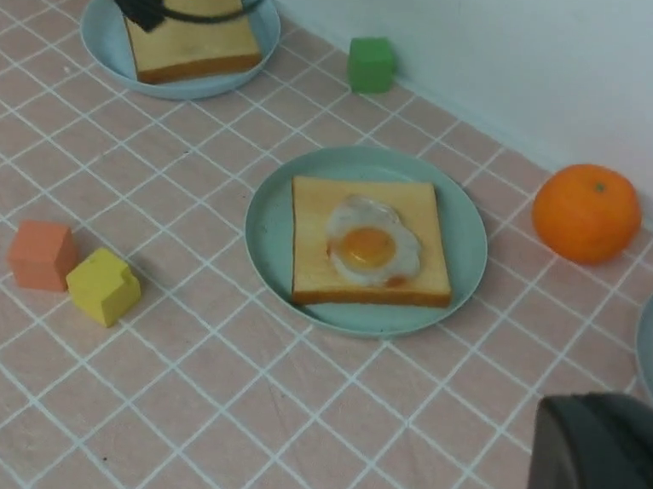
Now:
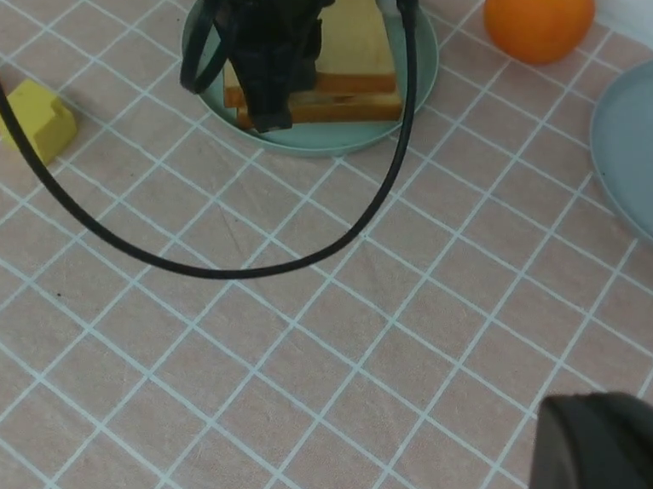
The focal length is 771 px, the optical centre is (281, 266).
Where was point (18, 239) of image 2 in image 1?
[73, 399]
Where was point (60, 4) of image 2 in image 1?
[138, 176]
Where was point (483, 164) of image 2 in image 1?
[529, 359]
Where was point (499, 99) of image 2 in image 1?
[545, 294]
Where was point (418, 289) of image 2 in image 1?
[460, 484]
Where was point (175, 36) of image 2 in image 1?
[239, 212]
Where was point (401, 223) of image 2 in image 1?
[445, 413]
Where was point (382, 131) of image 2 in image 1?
[431, 318]
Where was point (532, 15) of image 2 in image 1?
[580, 220]
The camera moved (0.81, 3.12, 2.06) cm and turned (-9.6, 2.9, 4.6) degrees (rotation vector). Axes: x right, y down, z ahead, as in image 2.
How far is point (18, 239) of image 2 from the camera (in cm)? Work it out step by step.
Same point in image 1: (73, 399)
Lens distortion: small
Corrected for the turn = (73, 399) rotated by (9.6, -2.9, -4.6) degrees = (41, 287)
Shift in y = 287 − 239 = 48 px
Pixels from centre = 287 − 266 = 21 px
Depth = (focal length × move down − pixels from centre × move ahead) / shift = (771 × 3.12 − 21 × 2.06) / 48 = (2405.52 − 43.26) / 48 = 2362.26 / 48 = 49.2 cm
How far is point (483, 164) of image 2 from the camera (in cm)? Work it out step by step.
Same point in image 1: (529, 359)
Lens distortion: small
Corrected for the turn = (529, 359) rotated by (9.6, -2.9, -4.6) degrees = (487, 211)
Shift in y = 211 − 164 = 47 px
Pixels from centre = 211 − 266 = -55 px
Depth = (focal length × move down − pixels from centre × move ahead) / shift = (771 × 3.12 − (-55) × 2.06) / 47 = (2405.52 − (-113.3)) / 47 = 2518.82 / 47 = 53.6 cm
